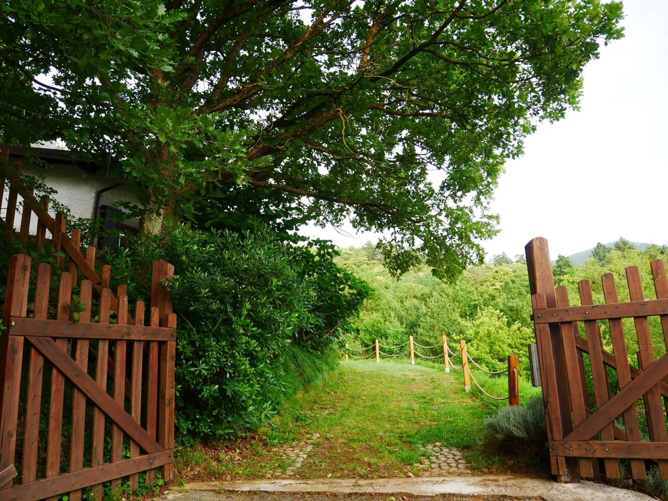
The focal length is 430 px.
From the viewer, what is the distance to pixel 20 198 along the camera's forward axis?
33.0 ft

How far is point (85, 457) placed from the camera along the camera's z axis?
435 centimetres

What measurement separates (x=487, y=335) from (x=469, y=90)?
53.5ft

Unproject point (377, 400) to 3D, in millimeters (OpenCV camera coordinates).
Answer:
(973, 3331, 9594)

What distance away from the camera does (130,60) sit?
162 inches

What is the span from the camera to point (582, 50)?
6.48 m

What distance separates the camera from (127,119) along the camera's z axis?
4.06 m

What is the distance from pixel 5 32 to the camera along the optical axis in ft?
12.3

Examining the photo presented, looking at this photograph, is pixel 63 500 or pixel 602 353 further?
pixel 602 353

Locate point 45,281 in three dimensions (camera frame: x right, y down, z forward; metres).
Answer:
(-2.32, 0.25, 3.49)

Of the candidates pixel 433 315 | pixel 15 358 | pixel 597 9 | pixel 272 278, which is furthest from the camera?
pixel 433 315

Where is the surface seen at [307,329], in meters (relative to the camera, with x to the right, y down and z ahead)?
(-0.60, 1.81, 9.88)

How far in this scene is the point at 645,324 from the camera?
405 cm

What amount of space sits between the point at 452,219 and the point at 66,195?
9.78 metres

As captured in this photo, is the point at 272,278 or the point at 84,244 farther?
the point at 84,244

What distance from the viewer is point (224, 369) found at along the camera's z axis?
209 inches

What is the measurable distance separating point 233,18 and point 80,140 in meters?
4.61

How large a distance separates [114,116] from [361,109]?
14.7 feet

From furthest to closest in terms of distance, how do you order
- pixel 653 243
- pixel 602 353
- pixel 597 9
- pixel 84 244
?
pixel 653 243, pixel 84 244, pixel 597 9, pixel 602 353

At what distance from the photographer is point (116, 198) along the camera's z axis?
12258 mm

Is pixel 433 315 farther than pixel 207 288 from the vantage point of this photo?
Yes

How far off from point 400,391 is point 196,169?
8229 millimetres

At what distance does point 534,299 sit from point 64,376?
14.7ft
